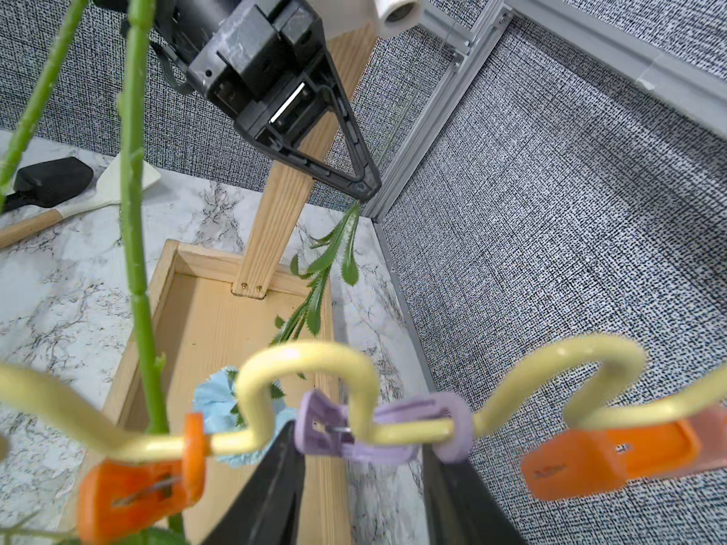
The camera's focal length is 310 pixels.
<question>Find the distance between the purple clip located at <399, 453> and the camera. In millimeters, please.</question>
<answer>Roughly 89 millimeters.</answer>
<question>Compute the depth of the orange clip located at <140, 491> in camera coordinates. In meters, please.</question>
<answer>0.079 meters from the camera.</answer>
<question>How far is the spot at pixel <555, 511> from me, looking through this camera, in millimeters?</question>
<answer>Its depth is about 361 millimeters.</answer>
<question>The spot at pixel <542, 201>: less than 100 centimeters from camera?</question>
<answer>yes</answer>
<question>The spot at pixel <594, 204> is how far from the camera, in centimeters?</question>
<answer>Somewhere near 38.7 centimeters.</answer>
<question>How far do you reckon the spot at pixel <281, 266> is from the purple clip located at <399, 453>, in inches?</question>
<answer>Best guess: 16.4 inches.</answer>
